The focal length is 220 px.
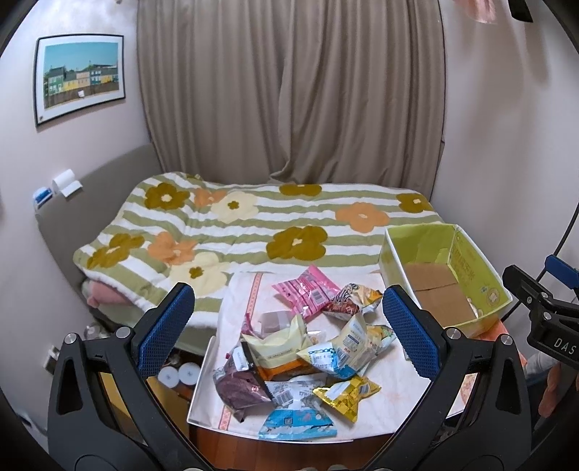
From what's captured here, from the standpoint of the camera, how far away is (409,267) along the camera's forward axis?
0.566 m

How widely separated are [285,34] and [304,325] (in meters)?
1.503

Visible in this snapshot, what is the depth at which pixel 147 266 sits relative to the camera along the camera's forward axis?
0.756 meters

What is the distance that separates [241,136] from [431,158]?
4.538 ft

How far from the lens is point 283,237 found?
3.391ft

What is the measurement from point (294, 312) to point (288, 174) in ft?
4.162

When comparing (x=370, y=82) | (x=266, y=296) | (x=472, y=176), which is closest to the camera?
(x=266, y=296)

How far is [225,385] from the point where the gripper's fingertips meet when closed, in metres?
0.274

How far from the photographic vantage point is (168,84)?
1.225 meters

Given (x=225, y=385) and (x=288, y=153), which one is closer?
(x=225, y=385)

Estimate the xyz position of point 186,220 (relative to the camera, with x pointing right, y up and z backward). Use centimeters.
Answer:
(-57.8, 1.1, -115.3)

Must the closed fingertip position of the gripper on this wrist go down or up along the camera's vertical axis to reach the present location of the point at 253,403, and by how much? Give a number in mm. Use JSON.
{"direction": "down", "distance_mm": 235}

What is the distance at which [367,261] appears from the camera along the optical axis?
88.6cm

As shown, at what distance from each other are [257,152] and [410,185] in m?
1.181

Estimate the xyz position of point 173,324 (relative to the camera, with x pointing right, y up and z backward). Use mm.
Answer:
(-53, -46, -84)

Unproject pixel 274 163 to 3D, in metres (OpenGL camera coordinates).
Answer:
(-0.114, 0.430, -1.595)

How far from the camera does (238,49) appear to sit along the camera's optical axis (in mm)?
1114

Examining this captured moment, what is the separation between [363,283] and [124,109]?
1.733m

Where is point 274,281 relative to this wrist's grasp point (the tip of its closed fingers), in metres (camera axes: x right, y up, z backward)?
(-0.041, -0.121, -0.440)

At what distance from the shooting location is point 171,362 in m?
0.894

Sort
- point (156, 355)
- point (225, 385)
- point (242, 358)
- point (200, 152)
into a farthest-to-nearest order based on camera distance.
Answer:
point (200, 152) → point (242, 358) → point (225, 385) → point (156, 355)

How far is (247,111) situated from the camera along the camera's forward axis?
4.507 ft

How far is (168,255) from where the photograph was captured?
880mm

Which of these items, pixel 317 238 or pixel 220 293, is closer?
pixel 220 293

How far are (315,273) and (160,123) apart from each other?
1.611 meters

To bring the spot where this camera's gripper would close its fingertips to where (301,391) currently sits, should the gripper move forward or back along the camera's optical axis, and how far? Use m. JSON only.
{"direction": "forward", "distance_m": 0.142}
